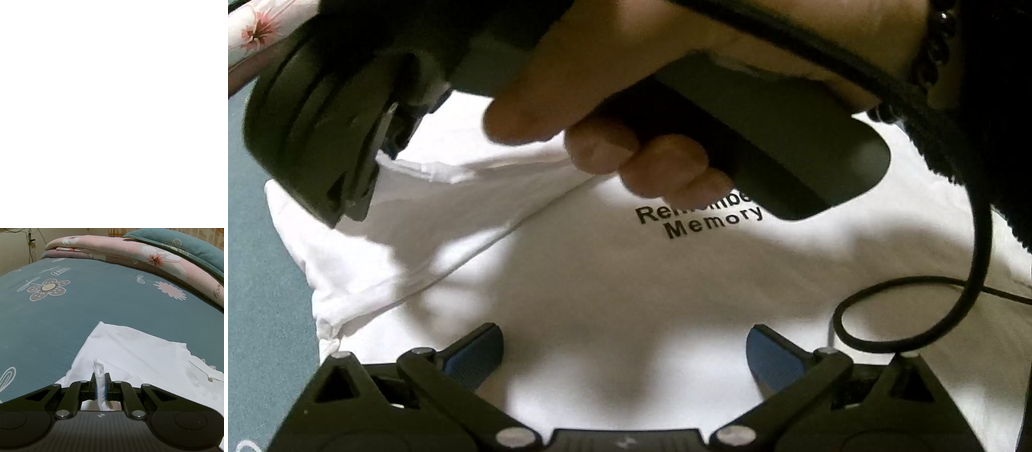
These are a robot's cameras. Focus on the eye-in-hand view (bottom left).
distance from camera to point column 57, row 288: 37.6 cm
the bed at column 53, row 324 distance from viewpoint: 25.4 cm
line length point column 67, row 348 to the bed at column 53, row 324: 7.8 cm
d(point column 57, row 288, point column 3, row 305): 20.3 cm
closer to camera (point column 81, row 328 vs point column 3, row 305): point column 81, row 328
point column 136, row 307 distance from viewpoint: 32.8 cm
point column 161, row 382 depth value: 18.1 cm
point column 67, row 348 z-depth: 21.5 cm
